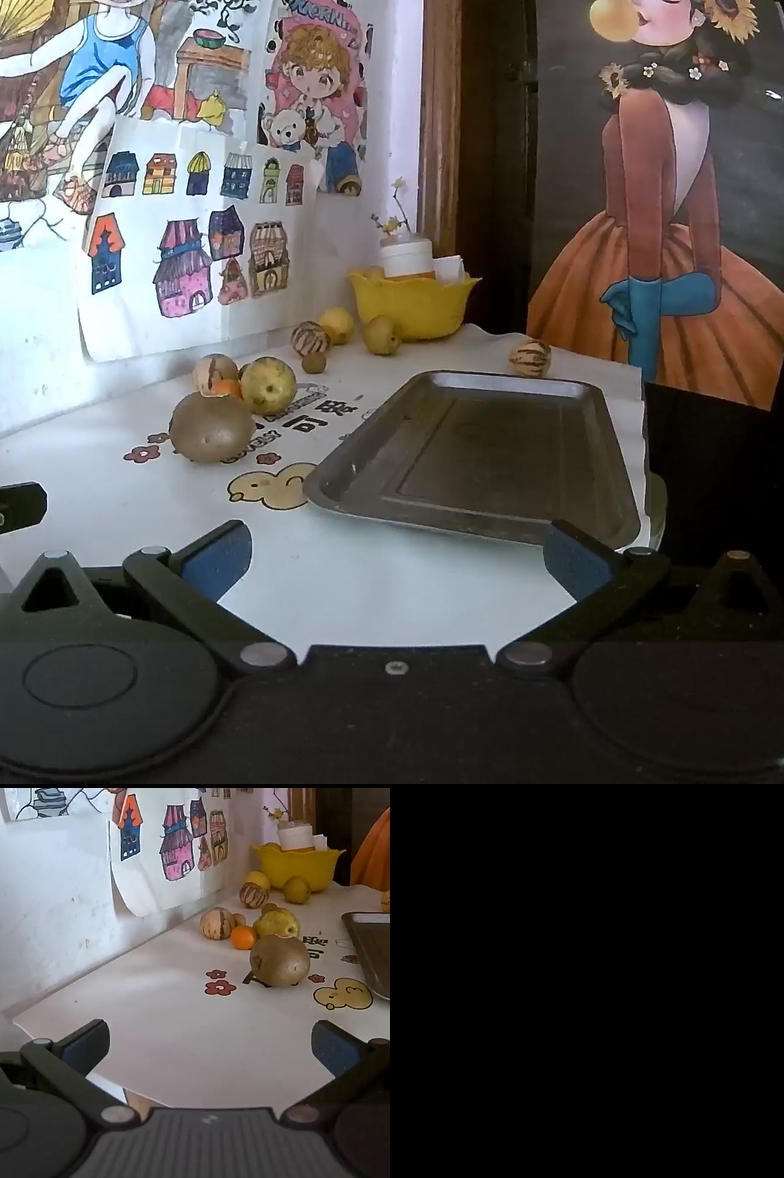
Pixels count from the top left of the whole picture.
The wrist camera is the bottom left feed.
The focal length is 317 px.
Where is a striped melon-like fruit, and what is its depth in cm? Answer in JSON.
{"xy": [215, 923], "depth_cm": 42.0}
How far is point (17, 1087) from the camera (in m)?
0.061
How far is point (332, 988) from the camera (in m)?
0.303
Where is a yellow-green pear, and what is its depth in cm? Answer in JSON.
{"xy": [278, 923], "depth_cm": 37.2}
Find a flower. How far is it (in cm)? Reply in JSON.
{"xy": [277, 814], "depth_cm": 71.0}
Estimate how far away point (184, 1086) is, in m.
0.192
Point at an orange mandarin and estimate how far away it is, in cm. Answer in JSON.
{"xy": [243, 937], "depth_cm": 39.3}
